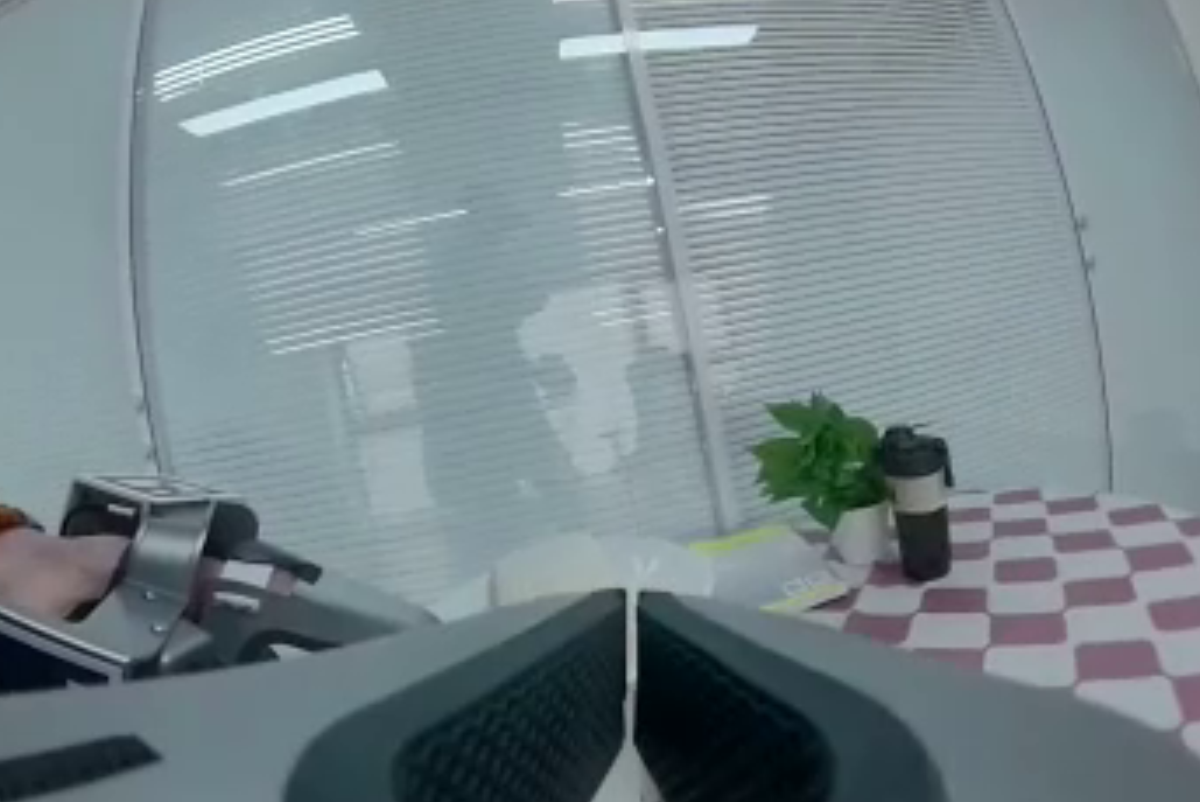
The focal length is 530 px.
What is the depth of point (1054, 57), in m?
1.189
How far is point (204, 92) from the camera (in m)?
0.868
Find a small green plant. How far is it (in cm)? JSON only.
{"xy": [823, 467], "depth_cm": 73.0}
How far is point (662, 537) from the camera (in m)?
0.971
